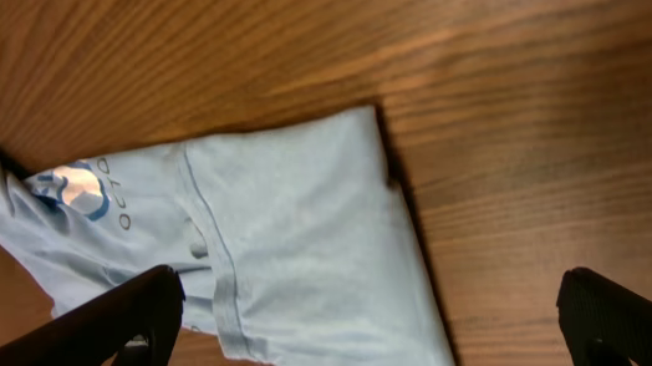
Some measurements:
I need to move sideways to line up with the grey garment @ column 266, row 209, and the move is 6.6 cm to the left.
To be level with the grey garment, the gripper must still advance 14.2 cm.
